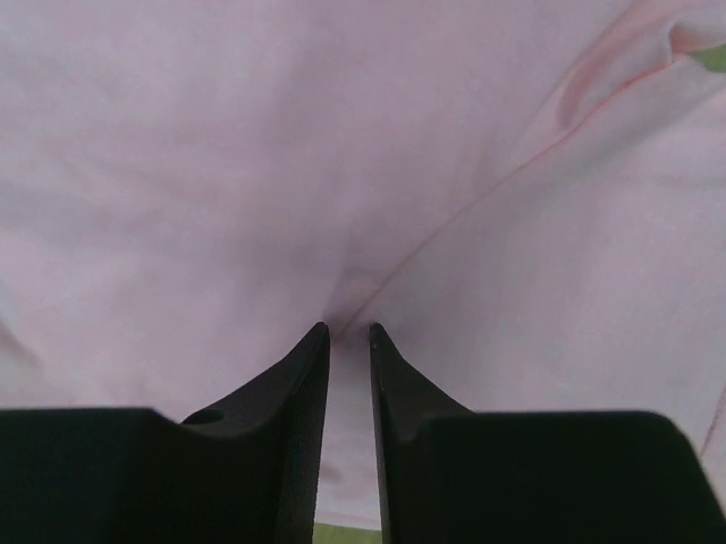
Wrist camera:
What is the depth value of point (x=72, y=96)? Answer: around 13.6 cm
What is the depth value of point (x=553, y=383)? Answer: around 15.0 cm
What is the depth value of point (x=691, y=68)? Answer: around 10.7 cm
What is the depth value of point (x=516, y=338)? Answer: around 14.7 cm
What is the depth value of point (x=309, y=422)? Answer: around 9.2 cm
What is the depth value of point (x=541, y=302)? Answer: around 14.2 cm
